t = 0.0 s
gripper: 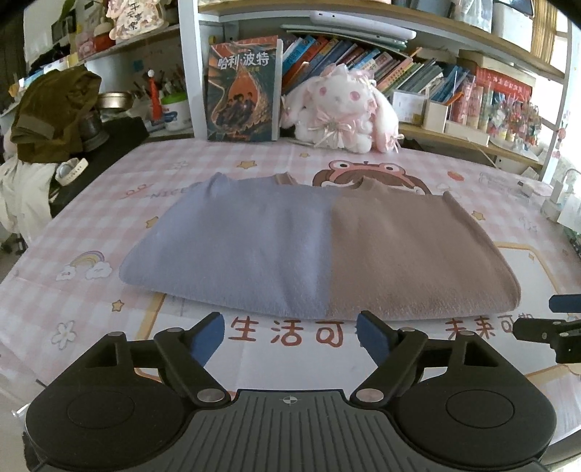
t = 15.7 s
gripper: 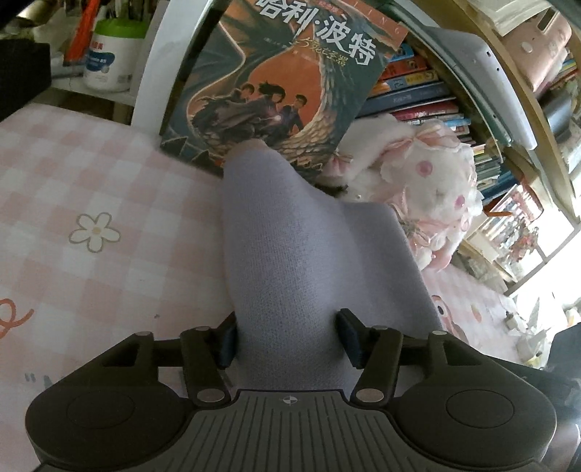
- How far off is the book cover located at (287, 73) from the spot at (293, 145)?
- approx. 0.071 m
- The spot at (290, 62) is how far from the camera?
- approx. 0.203 m
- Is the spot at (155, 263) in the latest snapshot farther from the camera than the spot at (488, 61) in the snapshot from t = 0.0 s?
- no
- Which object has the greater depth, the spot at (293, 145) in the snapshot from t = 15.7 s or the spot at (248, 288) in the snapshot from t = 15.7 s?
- the spot at (293, 145) in the snapshot from t = 15.7 s
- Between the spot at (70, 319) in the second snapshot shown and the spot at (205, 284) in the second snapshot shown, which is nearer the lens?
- the spot at (70, 319) in the second snapshot shown
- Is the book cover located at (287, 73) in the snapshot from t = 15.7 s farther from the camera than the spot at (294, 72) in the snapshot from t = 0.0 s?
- no
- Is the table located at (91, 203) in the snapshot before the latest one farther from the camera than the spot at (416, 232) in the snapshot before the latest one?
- yes
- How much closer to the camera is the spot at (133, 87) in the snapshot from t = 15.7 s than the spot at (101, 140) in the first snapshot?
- 0.228 m
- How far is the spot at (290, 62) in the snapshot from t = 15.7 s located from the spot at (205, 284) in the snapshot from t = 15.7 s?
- approx. 0.204 m
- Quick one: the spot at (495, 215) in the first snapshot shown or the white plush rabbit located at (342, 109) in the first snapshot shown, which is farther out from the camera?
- the white plush rabbit located at (342, 109) in the first snapshot shown
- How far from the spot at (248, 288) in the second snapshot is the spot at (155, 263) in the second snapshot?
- approx. 0.084 m
